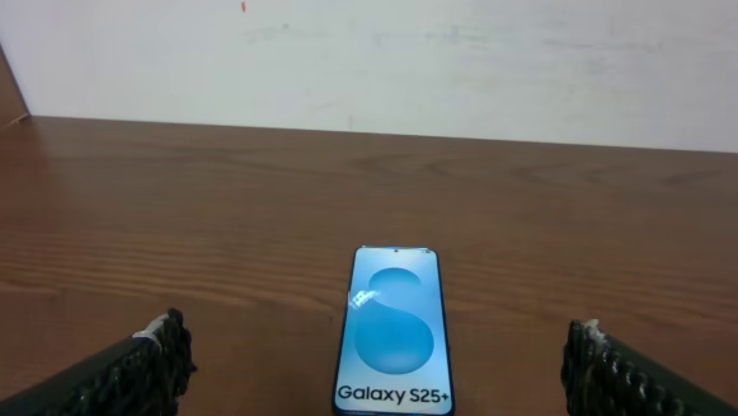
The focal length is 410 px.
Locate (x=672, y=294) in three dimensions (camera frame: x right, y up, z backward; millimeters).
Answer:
(259, -74, -342)

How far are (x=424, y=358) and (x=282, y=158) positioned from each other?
34.3 cm

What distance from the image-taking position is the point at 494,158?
21.82 inches

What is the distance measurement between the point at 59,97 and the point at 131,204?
0.316 meters

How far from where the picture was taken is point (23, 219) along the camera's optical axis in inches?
16.18

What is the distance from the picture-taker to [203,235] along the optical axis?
39.6 centimetres

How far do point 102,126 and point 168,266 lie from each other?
1.226 feet

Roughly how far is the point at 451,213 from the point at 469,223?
2.4 cm

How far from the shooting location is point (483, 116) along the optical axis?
590 mm

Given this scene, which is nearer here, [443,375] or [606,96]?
[443,375]

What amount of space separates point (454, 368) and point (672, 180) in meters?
0.433

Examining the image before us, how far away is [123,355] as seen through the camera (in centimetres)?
7.8

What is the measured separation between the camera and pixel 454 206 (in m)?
0.450

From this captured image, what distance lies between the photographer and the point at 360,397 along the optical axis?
253mm

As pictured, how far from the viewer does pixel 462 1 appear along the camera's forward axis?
0.511 meters

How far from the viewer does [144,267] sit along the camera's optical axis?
0.356m

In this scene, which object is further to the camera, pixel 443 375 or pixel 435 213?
pixel 435 213

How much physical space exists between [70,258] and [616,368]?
41.9 cm

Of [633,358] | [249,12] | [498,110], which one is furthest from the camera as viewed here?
[498,110]

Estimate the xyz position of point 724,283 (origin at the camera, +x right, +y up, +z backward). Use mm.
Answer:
(317, -67, -356)

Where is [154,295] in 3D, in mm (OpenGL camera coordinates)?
(-169, -69, -330)

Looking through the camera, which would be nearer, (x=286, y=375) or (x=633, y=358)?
(x=633, y=358)

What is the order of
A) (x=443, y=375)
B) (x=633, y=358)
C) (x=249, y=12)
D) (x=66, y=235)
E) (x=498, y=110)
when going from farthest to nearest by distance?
(x=498, y=110), (x=249, y=12), (x=66, y=235), (x=443, y=375), (x=633, y=358)
